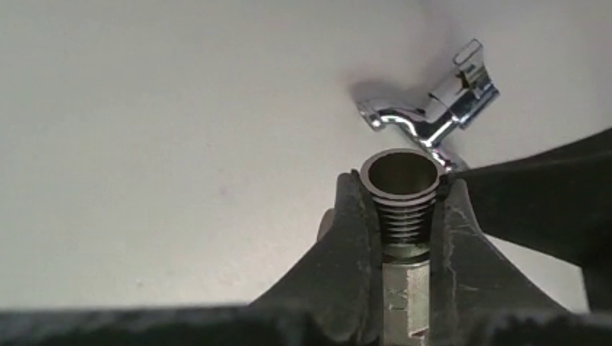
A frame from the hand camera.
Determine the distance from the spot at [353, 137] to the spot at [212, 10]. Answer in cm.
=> They're about 9.8 cm apart.
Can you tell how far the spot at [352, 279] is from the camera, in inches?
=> Somewhere near 3.5 in.
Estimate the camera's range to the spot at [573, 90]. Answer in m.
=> Approximately 0.382 m.
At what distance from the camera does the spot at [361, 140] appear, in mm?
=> The camera is 339 mm from the spot at [361, 140].
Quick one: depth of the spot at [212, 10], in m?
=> Estimated at 0.297 m.
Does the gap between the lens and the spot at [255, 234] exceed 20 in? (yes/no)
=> no
